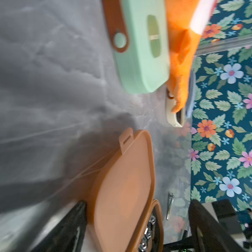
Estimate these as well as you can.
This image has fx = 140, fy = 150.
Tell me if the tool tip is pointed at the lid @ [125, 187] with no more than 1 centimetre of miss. No.
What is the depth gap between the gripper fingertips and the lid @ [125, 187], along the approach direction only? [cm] 2.9 centimetres.
